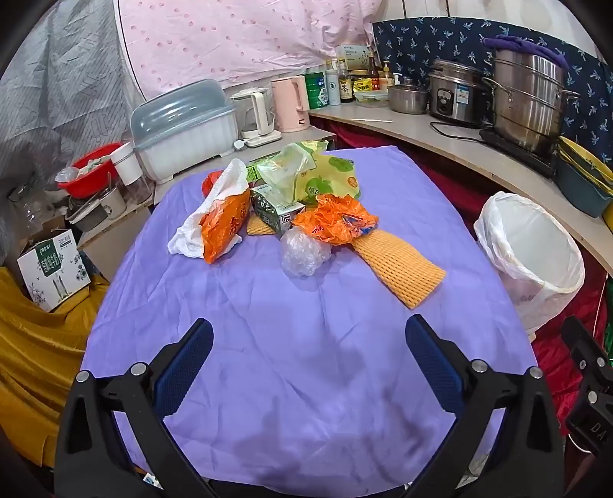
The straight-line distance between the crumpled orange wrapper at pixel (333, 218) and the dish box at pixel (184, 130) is 26 inches.
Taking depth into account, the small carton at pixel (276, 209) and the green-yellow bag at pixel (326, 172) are 4 inches apart.
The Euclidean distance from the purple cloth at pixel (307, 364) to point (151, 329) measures 9 inches.
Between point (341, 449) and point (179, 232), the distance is 15 inches.
